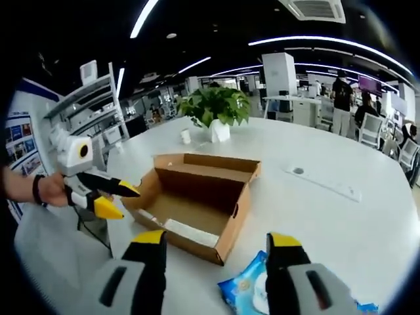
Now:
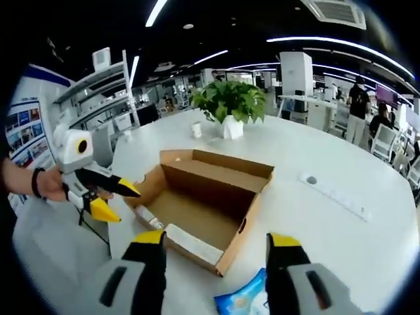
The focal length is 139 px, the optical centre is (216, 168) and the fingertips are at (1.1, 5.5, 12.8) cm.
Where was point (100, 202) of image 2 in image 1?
[104, 200]
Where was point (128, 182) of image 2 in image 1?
[128, 184]
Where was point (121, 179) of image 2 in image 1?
[121, 181]
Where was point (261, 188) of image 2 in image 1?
[249, 178]
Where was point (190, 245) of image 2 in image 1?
[189, 234]
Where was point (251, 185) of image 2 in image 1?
[239, 178]
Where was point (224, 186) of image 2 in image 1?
[214, 180]
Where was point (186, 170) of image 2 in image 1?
[179, 171]
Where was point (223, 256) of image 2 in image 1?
[220, 239]
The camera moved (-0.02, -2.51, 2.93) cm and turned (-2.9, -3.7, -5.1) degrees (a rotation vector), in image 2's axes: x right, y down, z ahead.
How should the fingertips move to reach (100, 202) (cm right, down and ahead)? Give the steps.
Match in image 1: (104, 200)
Lens distortion: too large to triangulate
Estimated depth ≈ 14.1 cm
Right of the camera ≈ -16.3 cm
Down from the camera ≈ 4.7 cm
Offset = (right, down, depth) - fingertips = (-16.3, 4.7, 14.1) - (1.1, 5.5, 12.8) = (-17.4, -0.8, 1.3) cm
Between the fingers? no
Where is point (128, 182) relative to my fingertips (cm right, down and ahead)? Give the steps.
Match in image 1: (128, 184)
Lens distortion: too large to triangulate
Estimated depth ≈ 22.5 cm
Right of the camera ≈ -16.5 cm
Down from the camera ≈ 2.6 cm
Offset = (right, down, depth) - fingertips = (-16.5, 2.6, 22.5) - (1.1, 5.5, 12.8) = (-17.6, -2.9, 9.7) cm
Between the fingers? no
